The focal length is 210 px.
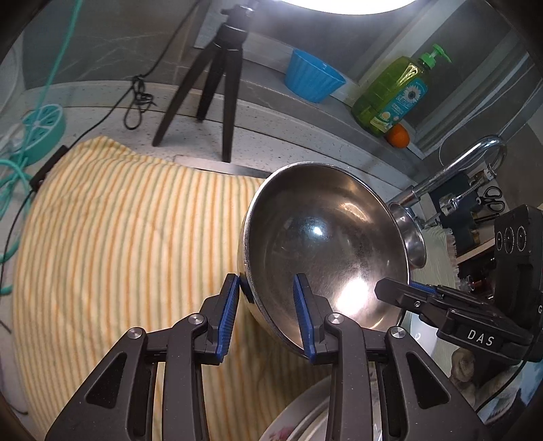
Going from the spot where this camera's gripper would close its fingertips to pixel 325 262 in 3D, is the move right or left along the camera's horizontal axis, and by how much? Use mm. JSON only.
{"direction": "right", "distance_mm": 46}

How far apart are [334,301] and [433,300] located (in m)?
0.08

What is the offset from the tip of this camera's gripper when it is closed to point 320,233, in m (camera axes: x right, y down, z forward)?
(0.042, -0.028, 0.034)

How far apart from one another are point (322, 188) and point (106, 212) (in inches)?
7.66

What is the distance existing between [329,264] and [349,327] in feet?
0.30

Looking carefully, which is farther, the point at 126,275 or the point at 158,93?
the point at 158,93

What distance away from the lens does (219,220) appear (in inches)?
7.91

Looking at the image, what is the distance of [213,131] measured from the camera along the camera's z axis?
0.30 meters

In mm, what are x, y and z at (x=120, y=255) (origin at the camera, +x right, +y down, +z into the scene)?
(-123, 26, 142)

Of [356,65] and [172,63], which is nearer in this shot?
[172,63]

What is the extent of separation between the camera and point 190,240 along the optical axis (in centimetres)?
17.8

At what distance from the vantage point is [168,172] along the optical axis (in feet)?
0.66

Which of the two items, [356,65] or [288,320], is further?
[356,65]

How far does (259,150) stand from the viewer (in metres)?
0.33

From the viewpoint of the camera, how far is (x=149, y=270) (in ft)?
0.49

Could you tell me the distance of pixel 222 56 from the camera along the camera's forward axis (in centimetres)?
16.1

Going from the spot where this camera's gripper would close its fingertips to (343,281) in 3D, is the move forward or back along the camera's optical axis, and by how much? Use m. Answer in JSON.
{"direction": "forward", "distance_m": 0.029}

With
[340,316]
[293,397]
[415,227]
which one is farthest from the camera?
[415,227]

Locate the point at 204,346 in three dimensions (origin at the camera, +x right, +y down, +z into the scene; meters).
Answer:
(-0.023, 0.045, 0.066)

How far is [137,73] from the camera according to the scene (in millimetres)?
207

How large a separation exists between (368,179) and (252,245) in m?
0.43

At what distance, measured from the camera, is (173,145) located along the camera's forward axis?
0.840ft

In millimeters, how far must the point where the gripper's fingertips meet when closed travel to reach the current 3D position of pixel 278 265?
15

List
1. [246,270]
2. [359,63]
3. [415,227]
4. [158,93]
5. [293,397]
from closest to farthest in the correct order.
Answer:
1. [246,270]
2. [293,397]
3. [158,93]
4. [415,227]
5. [359,63]

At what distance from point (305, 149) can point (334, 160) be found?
0.248 ft

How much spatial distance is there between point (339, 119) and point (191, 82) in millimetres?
280

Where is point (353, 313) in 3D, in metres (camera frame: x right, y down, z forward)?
(0.070, 0.072, 0.149)
